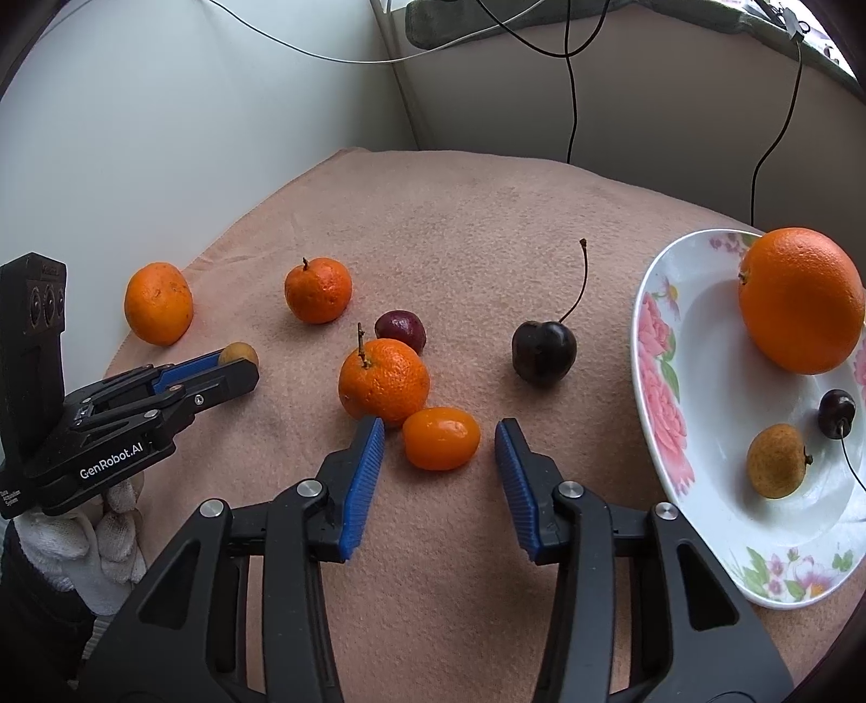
Query: Would you be wrong to say the plate @ column 658, row 379 is in neither the centre nor the left of the picture?
Result: no
Query: Would the plate @ column 658, row 379 be on the right or left hand side of a person facing the camera head-on?
Result: left
